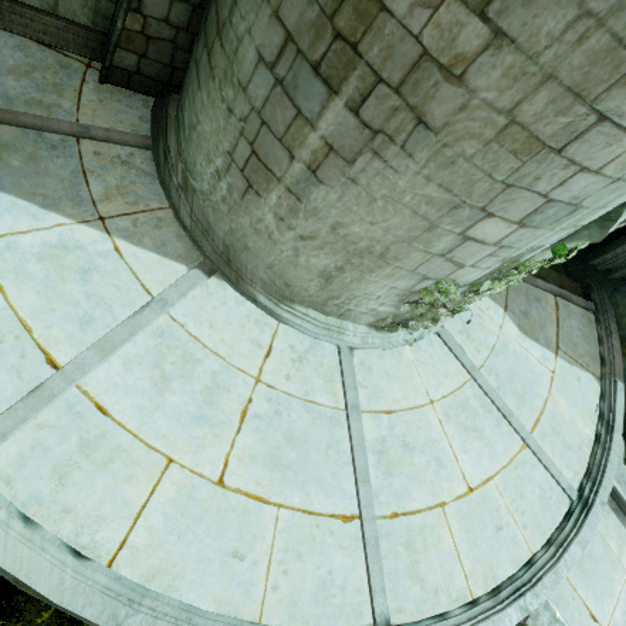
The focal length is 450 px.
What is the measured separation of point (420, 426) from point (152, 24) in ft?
22.1

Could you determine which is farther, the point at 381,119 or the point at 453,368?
the point at 453,368

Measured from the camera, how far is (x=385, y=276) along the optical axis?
583 cm

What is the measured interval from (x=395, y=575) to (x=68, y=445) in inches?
171

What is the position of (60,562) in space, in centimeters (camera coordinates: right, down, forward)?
(-238, 236, 385)

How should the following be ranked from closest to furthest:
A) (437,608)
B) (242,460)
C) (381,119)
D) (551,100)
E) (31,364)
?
(551,100), (381,119), (31,364), (242,460), (437,608)

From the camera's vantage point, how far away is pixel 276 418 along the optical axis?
5817 millimetres

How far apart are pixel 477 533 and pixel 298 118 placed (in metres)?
6.10

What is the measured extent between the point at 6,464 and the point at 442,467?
5.75 m

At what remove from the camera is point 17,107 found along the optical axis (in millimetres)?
5813

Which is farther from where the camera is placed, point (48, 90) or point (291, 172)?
point (48, 90)

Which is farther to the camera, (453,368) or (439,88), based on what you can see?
(453,368)

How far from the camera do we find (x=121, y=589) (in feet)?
13.3

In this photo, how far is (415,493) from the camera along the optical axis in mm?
6439

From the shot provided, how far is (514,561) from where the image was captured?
683cm

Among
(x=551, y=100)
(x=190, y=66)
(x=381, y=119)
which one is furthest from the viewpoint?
(x=190, y=66)

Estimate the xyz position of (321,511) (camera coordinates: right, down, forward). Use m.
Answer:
(0.09, 2.53, 5.58)

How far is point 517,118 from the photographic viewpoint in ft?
13.1

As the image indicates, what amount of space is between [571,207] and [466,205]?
111 cm

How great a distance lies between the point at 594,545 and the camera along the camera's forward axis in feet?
26.2

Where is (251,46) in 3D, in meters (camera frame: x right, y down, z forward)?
(-0.64, -2.65, 4.78)

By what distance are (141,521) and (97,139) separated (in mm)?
5040

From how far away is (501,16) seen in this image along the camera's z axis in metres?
3.52
